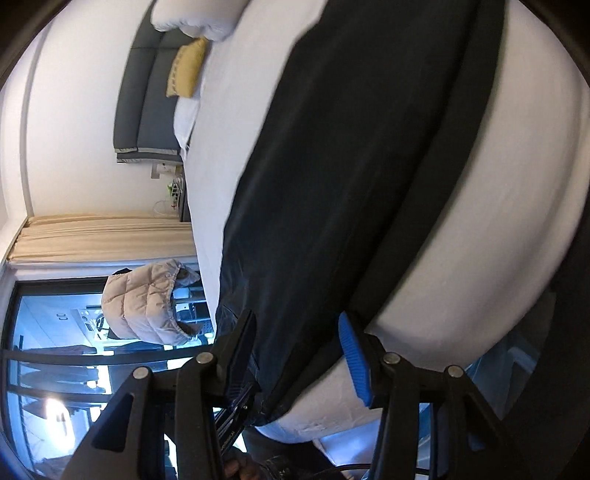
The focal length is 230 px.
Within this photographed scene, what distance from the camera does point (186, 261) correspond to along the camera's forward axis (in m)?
1.615

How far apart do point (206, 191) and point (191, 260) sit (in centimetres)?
122.5

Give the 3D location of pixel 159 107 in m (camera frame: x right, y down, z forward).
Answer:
(-1.025, -1.119, 1.211)

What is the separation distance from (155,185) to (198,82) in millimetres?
1186

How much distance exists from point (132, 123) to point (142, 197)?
2.479ft

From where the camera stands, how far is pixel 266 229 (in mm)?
206

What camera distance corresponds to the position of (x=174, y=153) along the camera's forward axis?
1.498 meters

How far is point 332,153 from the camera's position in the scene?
0.136 m

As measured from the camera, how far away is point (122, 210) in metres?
1.721

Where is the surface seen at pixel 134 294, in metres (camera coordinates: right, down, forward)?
(-0.878, 0.217, 1.001)

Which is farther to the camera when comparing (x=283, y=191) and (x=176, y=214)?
(x=176, y=214)

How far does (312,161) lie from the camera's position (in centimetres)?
15.2

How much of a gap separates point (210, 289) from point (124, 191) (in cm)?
188.1

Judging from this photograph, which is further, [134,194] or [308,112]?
[134,194]

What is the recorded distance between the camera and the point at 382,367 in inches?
2.90

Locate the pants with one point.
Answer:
(350, 166)

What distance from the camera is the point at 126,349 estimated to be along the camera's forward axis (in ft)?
3.533

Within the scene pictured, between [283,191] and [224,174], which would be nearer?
[283,191]

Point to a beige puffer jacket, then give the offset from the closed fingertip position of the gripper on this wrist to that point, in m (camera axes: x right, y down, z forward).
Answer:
(147, 302), offset (-0.786, 0.220, 0.871)
